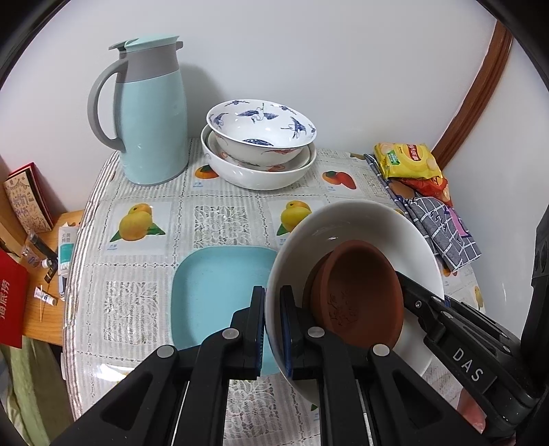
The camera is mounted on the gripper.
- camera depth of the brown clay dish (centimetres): 13
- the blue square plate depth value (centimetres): 23
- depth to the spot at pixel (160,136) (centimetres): 25
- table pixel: (144,302)
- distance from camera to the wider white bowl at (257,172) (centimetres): 27
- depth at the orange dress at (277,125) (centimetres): Not visible
